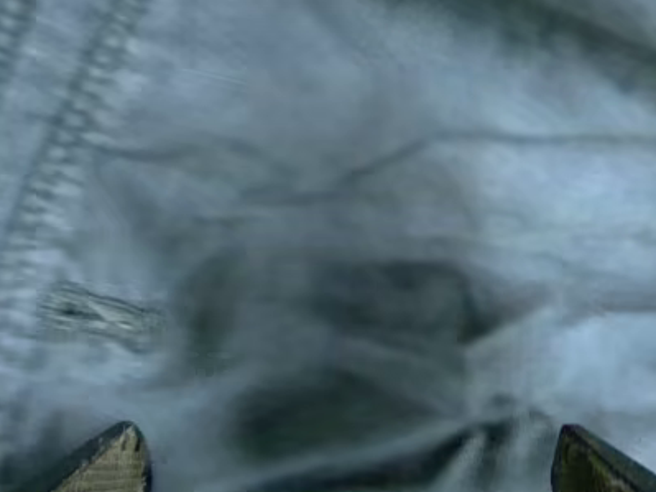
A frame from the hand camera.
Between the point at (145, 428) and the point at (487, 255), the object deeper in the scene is the point at (487, 255).
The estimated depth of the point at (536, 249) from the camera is twelve centimetres.
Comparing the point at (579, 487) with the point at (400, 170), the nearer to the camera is the point at (579, 487).
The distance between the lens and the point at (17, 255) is nine centimetres.
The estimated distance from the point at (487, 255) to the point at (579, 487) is five centimetres.
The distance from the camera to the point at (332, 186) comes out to ten centimetres.
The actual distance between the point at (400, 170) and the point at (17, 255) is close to seven centimetres.
